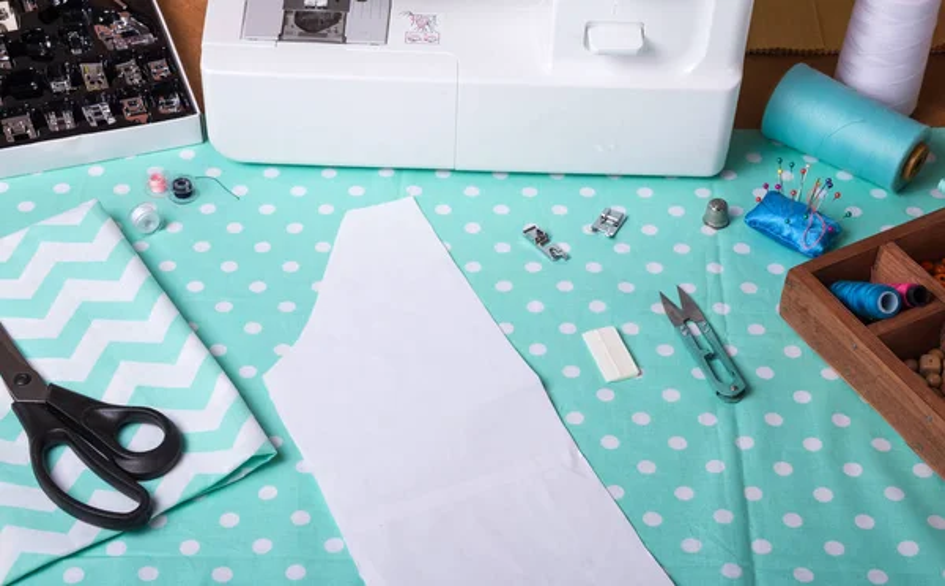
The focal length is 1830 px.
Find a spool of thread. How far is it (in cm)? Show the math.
Position in the image: (844, 128)
Opposite edges: (772, 95), (923, 164)
Size in pixels = sqrt((923 - 772)**2 + (164 - 95)**2) = 166 px
Real size ~ 12.0 cm
Distance from the camera = focal length * real size / size in pixels = 1830 * 12.0 / 166 = 132.3 cm
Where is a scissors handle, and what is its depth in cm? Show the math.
Position in the image: (92, 459)
Opposite edges: (13, 407), (139, 526)
Size in pixels = sqrt((139 - 13)**2 + (526 - 407)**2) = 173 px
Real size ~ 10.6 cm
Distance from the camera = focal length * real size / size in pixels = 1830 * 10.6 / 173 = 112.1 cm
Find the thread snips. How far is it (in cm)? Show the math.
Position in the image: (706, 348)
Opposite edges: (662, 293), (739, 399)
Size in pixels = sqrt((739 - 662)**2 + (399 - 293)**2) = 131 px
Real size ~ 8.6 cm
Distance from the camera = focal length * real size / size in pixels = 1830 * 8.6 / 131 = 120.1 cm
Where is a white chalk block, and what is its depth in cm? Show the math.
Position in the image: (611, 355)
Opposite edges: (592, 330), (627, 377)
Size in pixels = sqrt((627 - 592)**2 + (377 - 330)**2) = 59 px
Real size ~ 3.9 cm
Distance from the camera = focal length * real size / size in pixels = 1830 * 3.9 / 59 = 121.0 cm
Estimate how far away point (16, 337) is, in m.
1.203
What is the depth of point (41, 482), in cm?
111.4
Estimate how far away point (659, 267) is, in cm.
127.3
